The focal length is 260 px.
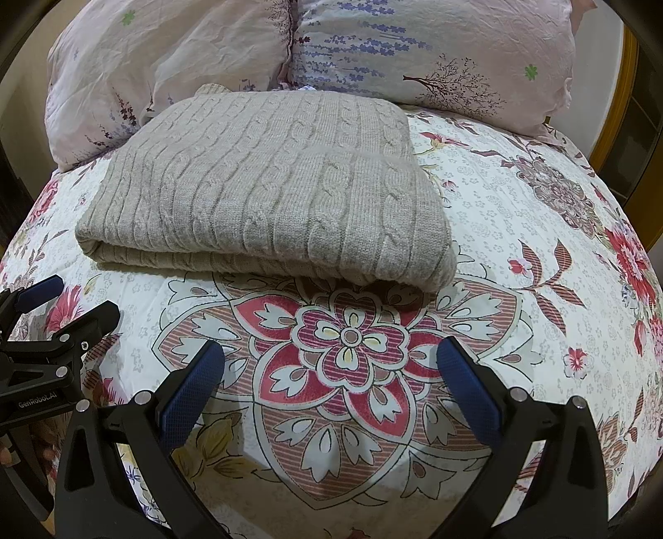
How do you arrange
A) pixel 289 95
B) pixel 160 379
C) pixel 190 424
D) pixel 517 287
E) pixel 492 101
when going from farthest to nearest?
pixel 492 101
pixel 289 95
pixel 517 287
pixel 160 379
pixel 190 424

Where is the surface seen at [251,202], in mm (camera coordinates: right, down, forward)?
(-31, -27, 93)

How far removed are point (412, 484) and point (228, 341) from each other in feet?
0.32

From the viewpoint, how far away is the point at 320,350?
100 mm

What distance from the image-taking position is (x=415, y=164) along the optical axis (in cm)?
11.6

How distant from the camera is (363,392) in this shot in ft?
0.30

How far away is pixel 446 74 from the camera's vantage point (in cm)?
20.2

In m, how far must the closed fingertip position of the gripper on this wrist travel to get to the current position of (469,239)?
0.10

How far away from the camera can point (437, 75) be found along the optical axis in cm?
20.7

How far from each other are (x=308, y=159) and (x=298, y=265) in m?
0.05

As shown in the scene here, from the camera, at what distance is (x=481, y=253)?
12.9cm

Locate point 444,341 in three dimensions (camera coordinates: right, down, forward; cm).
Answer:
(4.6, 2.8, 9.4)

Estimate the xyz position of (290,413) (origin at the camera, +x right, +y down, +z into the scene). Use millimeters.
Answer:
(-15, 54, 86)

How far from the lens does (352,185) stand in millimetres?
99

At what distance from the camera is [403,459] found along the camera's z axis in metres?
0.07

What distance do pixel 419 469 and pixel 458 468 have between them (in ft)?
0.06

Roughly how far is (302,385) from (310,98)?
17.6cm

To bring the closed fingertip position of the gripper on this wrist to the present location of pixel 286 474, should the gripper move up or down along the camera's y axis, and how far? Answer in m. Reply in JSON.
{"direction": "down", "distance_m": 0.038}

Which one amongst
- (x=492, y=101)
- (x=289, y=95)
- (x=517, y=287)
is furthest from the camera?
(x=492, y=101)

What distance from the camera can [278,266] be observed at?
110 mm

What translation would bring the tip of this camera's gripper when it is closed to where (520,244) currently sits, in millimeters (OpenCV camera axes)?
(123, -54, 3)

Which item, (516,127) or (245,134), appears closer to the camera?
(245,134)

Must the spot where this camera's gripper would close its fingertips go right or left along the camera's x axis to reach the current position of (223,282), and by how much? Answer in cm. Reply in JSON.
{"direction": "left", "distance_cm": 5.5}

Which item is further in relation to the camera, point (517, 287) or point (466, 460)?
point (517, 287)

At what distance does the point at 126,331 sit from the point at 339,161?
0.14 metres

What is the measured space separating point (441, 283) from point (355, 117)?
0.363ft

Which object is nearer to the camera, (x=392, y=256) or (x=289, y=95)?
(x=392, y=256)
